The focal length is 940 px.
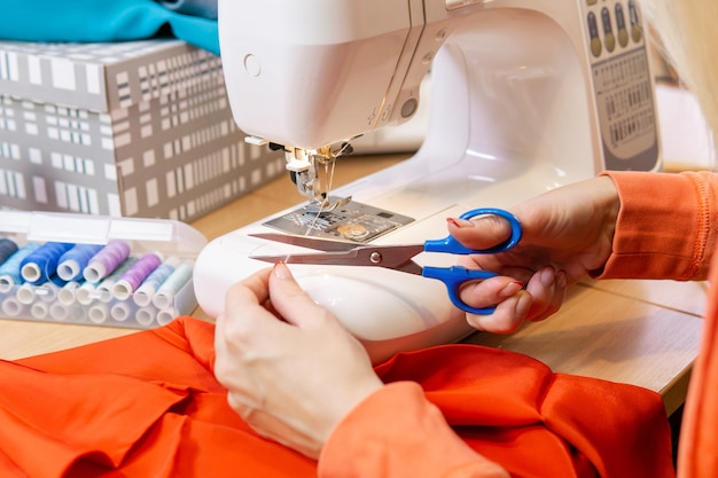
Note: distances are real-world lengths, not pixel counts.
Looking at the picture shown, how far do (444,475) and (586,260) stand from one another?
42cm

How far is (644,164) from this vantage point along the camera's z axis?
4.11 ft

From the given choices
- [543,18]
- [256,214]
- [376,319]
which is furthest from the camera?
[256,214]

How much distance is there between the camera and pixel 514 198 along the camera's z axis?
3.71 feet

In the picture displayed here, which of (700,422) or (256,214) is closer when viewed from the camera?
(700,422)

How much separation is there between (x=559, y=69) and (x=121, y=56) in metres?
0.56

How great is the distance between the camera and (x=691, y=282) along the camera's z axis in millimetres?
1109

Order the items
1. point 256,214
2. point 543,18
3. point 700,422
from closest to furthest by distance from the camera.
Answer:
point 700,422 → point 543,18 → point 256,214

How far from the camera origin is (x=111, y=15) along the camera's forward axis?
1.32 metres

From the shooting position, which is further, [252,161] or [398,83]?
[252,161]

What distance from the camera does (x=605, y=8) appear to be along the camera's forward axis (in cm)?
114

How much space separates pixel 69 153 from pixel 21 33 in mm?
200

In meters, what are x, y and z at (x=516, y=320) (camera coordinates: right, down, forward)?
(0.14, 0.07, 0.86)

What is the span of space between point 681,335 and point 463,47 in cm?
42

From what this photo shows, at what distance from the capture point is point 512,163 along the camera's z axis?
1.20 m

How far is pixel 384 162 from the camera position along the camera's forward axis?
5.14 feet

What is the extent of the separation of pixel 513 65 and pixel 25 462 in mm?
713

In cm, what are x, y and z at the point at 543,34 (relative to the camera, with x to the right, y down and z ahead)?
(22, -24, 110)

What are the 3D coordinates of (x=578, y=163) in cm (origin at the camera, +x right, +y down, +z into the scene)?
(27, -9, 117)

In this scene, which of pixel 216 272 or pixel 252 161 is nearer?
pixel 216 272

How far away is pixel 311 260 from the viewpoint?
888 millimetres

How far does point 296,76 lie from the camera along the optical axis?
0.85 metres

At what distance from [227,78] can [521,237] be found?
326mm
